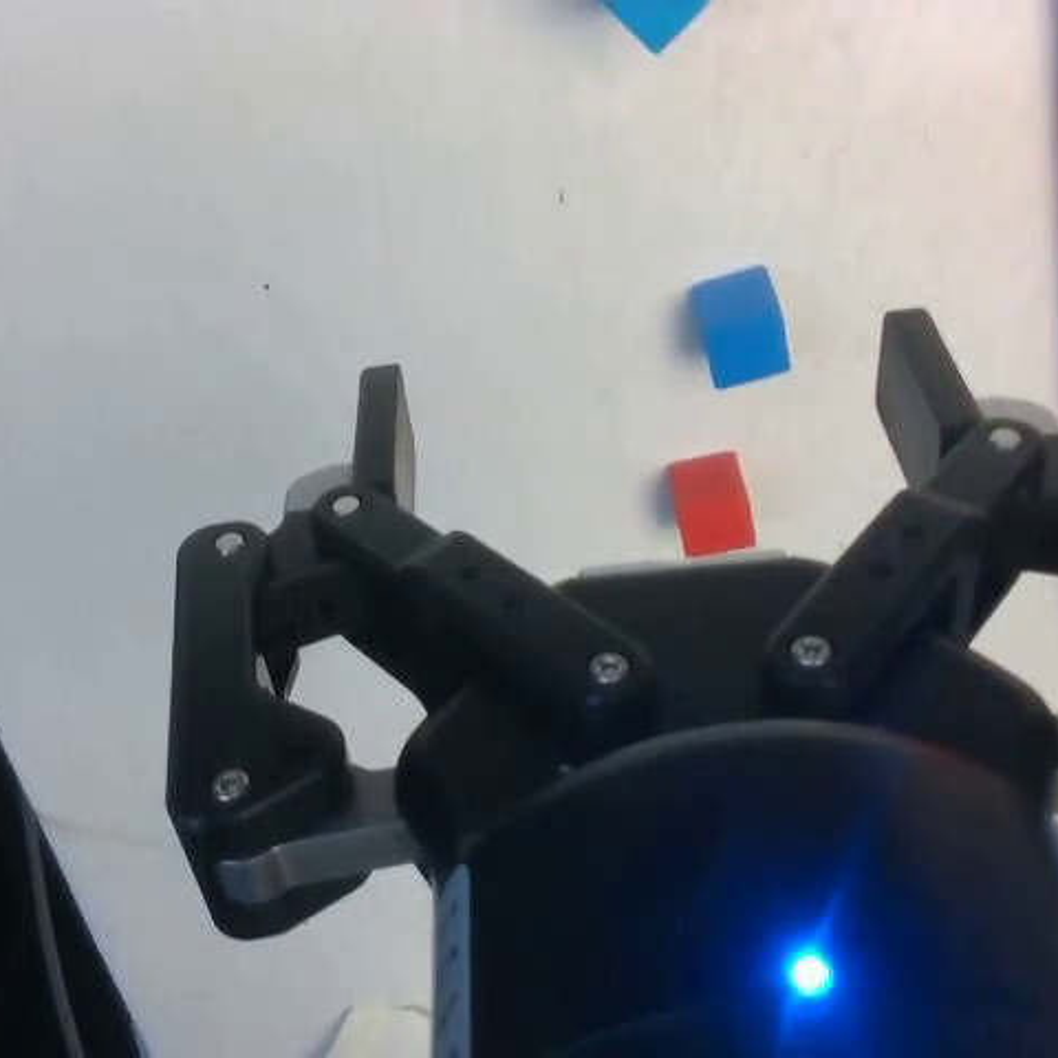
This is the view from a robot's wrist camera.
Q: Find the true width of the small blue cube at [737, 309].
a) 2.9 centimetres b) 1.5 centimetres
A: a
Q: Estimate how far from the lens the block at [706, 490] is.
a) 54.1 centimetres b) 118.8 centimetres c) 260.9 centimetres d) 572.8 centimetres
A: a
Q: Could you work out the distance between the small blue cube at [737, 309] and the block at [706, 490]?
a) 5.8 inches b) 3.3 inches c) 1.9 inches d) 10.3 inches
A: b
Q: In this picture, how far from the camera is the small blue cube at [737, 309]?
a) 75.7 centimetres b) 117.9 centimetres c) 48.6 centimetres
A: c
